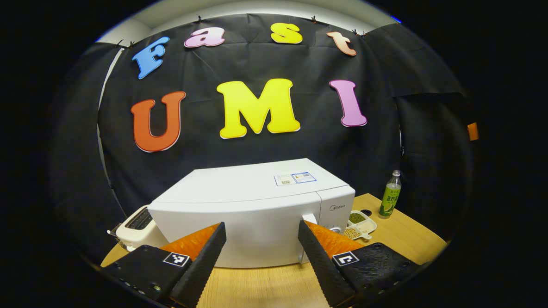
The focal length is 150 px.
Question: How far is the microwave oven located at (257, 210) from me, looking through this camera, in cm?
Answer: 20.4

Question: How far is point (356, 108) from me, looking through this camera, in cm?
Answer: 65.5

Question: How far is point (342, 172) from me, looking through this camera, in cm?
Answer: 68.2

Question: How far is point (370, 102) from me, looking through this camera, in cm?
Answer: 66.6

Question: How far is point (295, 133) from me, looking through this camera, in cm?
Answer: 64.0

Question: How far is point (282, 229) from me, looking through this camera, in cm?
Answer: 22.0

